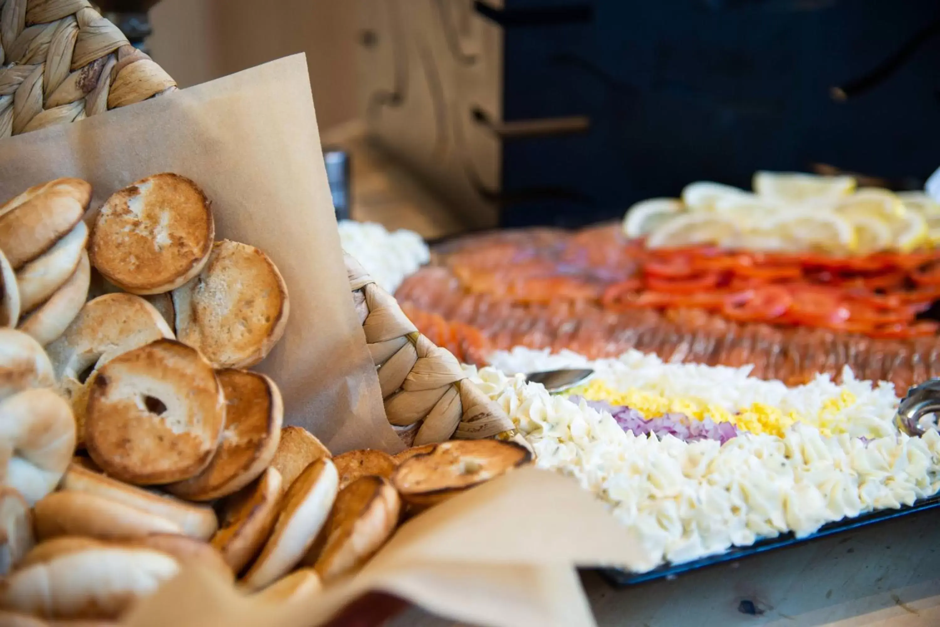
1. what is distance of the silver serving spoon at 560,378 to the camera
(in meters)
Around 1.114m
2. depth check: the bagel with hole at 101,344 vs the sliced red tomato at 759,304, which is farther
The sliced red tomato
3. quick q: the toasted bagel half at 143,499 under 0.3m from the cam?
No
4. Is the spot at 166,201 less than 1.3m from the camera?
Yes
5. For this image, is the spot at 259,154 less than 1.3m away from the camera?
Yes
